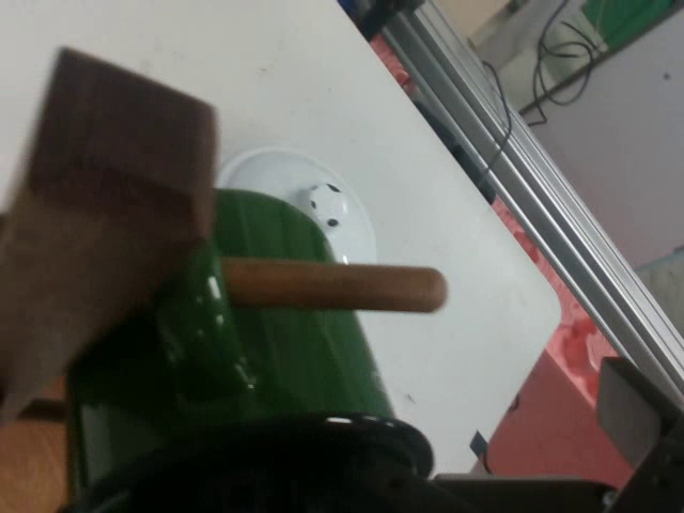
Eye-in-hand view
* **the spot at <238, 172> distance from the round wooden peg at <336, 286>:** 228 millimeters
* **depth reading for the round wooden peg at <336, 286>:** 127 millimeters
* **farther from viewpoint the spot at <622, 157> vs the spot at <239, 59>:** the spot at <622, 157>
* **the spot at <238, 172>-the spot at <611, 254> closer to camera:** the spot at <238, 172>
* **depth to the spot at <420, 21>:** 798 millimeters
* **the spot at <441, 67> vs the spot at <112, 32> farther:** the spot at <441, 67>
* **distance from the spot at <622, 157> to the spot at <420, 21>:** 375 millimeters
